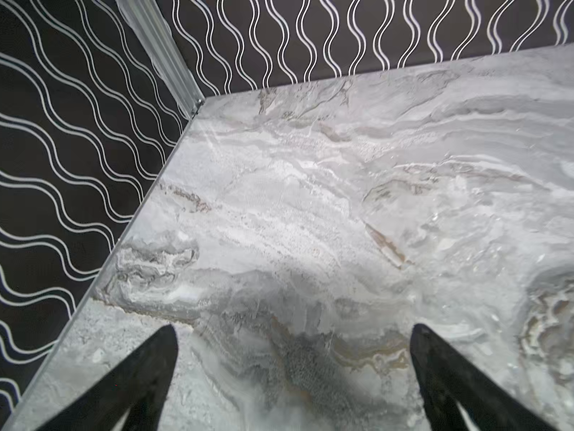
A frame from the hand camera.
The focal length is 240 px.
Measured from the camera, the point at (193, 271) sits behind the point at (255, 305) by 36 millimetres.
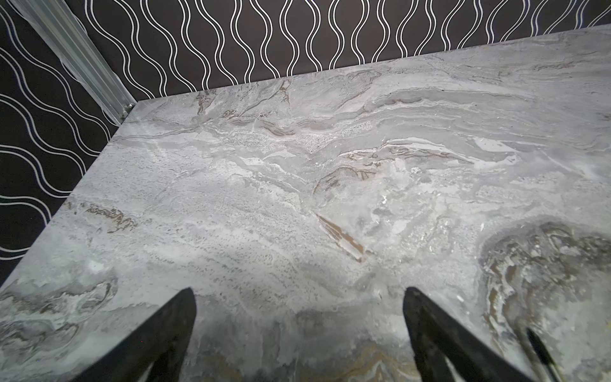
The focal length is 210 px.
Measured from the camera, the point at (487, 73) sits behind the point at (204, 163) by 56 millimetres.
